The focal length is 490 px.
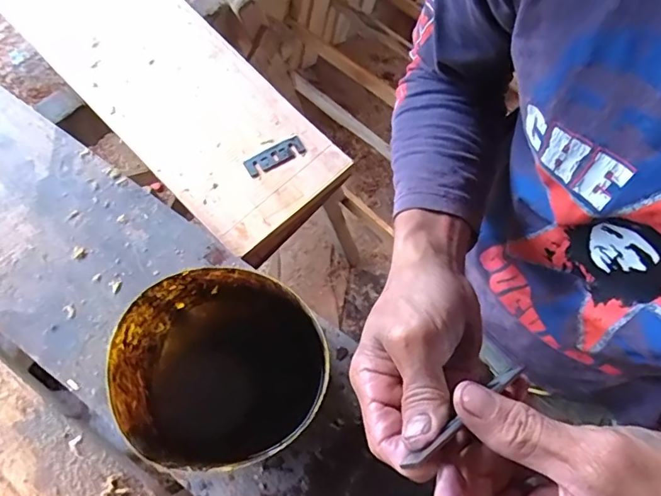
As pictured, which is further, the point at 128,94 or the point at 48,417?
the point at 128,94

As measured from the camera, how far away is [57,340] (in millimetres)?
535

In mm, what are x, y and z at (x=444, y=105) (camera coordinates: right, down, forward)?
(94, -117, 399)

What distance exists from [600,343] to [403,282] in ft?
0.624

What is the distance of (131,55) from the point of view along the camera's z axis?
66.9 cm

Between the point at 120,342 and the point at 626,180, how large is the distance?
37.2 centimetres

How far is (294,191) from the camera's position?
619 millimetres

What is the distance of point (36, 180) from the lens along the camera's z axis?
597mm

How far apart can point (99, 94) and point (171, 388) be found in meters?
0.433

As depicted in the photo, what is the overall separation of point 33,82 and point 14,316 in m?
1.518

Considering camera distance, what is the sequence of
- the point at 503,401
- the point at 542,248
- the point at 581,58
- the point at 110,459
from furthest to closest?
the point at 110,459, the point at 542,248, the point at 581,58, the point at 503,401

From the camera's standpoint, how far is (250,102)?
67.1 cm

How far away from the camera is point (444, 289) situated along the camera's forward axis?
0.285 metres

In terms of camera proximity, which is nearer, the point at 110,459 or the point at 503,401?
the point at 503,401

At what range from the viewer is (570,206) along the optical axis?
325 millimetres

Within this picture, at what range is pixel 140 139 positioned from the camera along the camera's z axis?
0.634 meters

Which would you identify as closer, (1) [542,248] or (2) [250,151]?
(1) [542,248]

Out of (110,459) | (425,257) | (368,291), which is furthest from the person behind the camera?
(368,291)

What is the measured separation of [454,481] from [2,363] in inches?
21.42

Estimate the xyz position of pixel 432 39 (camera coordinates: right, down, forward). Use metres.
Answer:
(0.079, -0.161, 0.375)

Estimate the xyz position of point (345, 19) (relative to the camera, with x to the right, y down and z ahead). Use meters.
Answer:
(0.050, -0.779, 1.653)

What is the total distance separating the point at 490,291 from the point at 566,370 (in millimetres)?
114

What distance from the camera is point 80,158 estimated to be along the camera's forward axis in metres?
0.601
